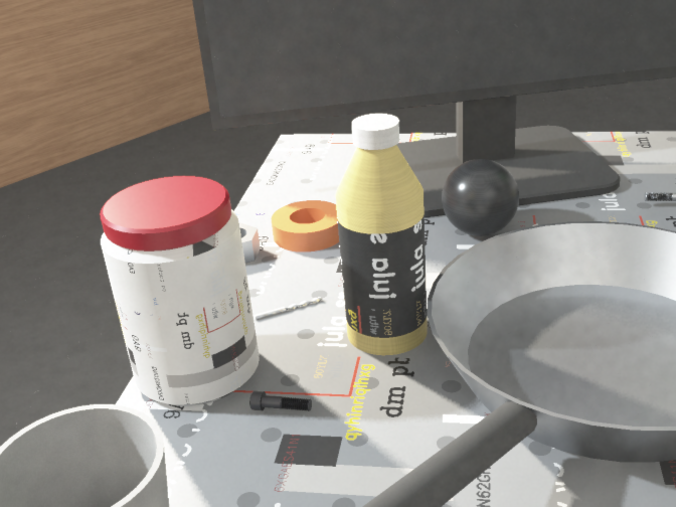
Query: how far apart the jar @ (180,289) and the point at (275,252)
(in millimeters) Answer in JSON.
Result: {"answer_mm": 229}
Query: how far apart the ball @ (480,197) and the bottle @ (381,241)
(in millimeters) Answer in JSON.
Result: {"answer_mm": 174}
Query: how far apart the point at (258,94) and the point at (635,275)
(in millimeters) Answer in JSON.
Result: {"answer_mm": 371}
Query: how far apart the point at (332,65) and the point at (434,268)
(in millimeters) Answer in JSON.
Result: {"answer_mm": 220}
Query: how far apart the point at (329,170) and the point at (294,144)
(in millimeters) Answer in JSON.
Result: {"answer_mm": 93}
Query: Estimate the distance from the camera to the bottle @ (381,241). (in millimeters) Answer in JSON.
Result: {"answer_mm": 529}
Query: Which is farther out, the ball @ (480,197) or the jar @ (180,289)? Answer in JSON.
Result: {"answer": "ball"}
